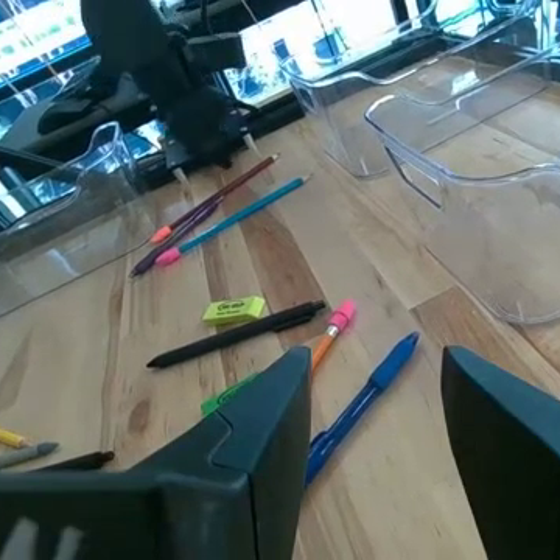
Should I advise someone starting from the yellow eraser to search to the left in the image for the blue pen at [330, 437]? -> No.
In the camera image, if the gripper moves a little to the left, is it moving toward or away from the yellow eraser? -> Toward.
